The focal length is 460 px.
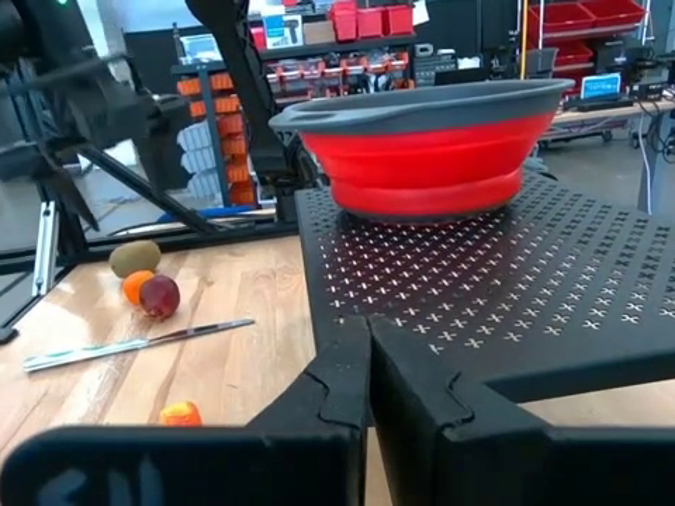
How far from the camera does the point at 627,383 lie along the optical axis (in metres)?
0.16

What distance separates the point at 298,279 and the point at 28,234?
11.908ft

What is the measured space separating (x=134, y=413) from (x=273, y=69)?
2.25 m

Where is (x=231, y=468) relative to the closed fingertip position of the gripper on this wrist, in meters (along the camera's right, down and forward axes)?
(-0.014, -0.003, -0.075)

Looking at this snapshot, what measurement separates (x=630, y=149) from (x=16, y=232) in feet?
18.62

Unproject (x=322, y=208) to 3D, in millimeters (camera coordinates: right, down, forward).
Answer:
(-13, -37, 378)

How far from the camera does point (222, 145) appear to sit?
9.286ft

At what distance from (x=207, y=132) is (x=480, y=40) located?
3.41 metres

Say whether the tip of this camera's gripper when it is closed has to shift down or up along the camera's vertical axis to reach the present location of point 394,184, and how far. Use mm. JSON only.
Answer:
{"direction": "up", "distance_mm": 63}

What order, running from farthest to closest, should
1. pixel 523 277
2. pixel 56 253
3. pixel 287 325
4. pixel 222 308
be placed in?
pixel 56 253 → pixel 222 308 → pixel 287 325 → pixel 523 277

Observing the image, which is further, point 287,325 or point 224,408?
point 287,325

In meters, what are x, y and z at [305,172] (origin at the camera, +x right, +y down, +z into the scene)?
(-0.050, -0.125, 0.700)

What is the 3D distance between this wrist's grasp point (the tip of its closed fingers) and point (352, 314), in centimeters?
10.1

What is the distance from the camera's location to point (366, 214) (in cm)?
32.1

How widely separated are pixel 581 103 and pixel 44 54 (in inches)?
107.93

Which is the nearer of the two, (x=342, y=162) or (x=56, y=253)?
(x=342, y=162)

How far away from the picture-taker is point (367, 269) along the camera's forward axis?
256mm

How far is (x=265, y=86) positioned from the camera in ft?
2.06

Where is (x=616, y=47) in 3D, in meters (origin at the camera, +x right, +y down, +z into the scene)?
(2.936, -2.172, 4.858)

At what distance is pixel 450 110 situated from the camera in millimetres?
247

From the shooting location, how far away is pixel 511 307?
20.3 cm

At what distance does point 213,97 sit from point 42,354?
249.3 cm

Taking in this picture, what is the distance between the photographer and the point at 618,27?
15.831 feet

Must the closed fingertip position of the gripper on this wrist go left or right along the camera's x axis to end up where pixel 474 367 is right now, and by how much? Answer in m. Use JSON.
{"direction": "right", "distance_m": 0.043}

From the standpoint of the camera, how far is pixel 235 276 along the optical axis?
24.28 inches

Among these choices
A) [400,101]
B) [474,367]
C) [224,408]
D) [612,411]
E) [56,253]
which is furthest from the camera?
[56,253]

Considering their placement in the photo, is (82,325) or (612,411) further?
(82,325)
